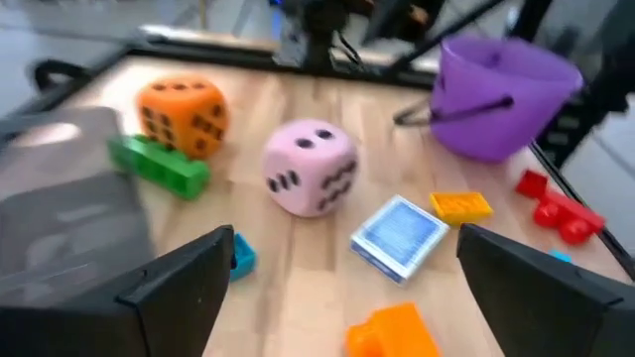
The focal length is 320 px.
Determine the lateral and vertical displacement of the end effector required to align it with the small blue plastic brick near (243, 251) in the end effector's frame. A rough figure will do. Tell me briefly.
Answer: 8 cm left and 10 cm down, roughly.
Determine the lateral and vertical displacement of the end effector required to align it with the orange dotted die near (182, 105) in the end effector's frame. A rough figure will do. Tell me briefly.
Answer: 17 cm left and 1 cm up, roughly.
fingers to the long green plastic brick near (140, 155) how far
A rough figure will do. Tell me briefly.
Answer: approx 33 cm
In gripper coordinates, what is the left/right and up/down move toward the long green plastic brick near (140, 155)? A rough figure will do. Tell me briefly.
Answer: Move 21 cm left and 4 cm down.
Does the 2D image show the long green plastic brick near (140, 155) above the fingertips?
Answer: Yes.
